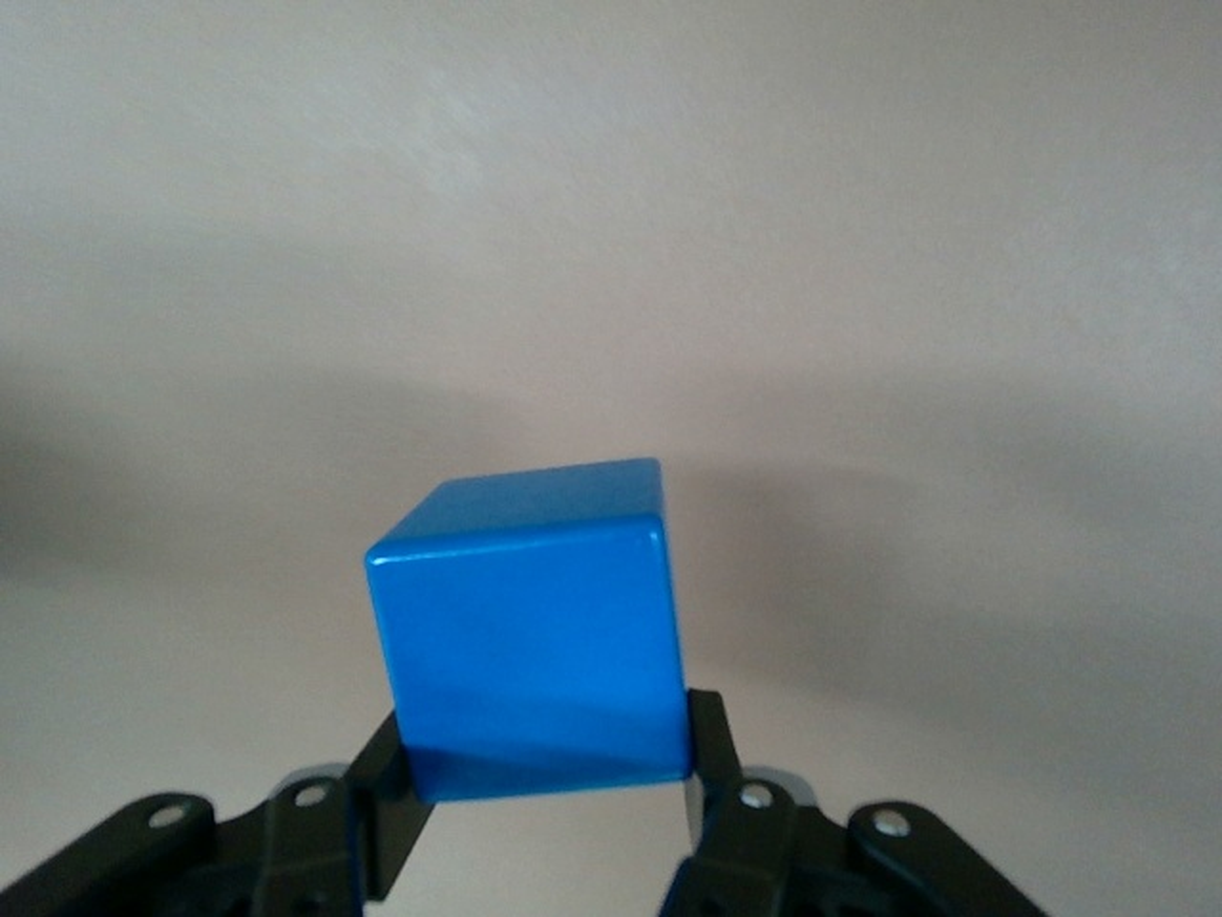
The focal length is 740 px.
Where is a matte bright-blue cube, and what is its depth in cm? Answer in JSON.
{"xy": [524, 600], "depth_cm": 12.6}
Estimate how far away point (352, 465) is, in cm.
29.2
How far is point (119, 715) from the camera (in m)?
0.345
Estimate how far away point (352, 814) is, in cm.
11.1
